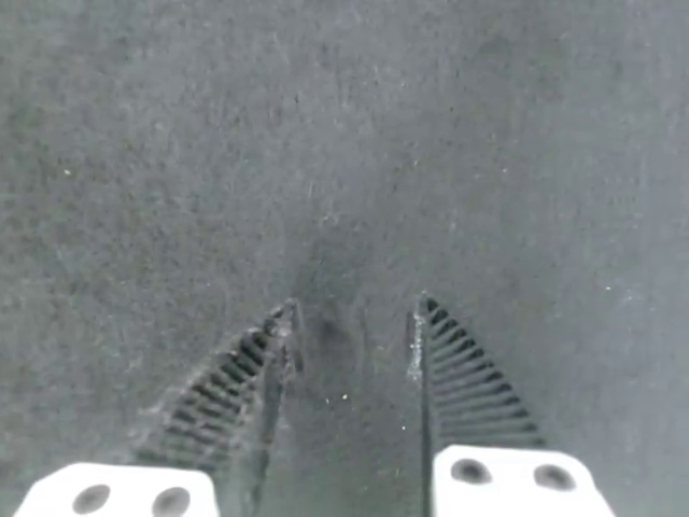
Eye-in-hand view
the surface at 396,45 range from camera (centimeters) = 13.9
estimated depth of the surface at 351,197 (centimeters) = 14.3
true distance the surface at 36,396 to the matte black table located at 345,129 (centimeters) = 10.9
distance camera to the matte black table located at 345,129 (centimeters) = 13.9
